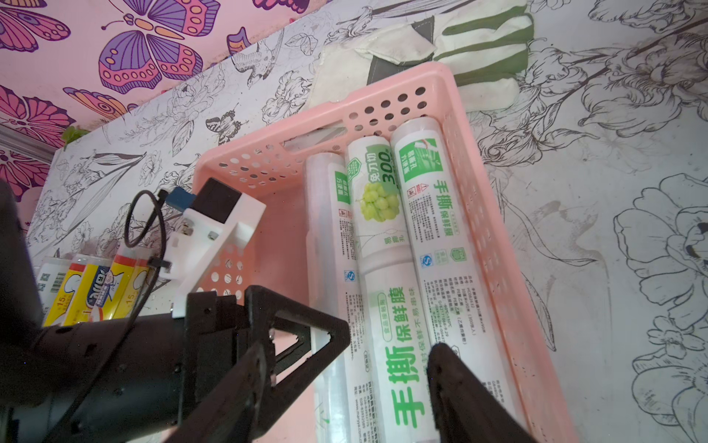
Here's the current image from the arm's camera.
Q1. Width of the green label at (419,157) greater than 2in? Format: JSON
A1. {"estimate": false}

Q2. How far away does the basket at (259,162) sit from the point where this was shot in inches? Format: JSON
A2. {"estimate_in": 10}

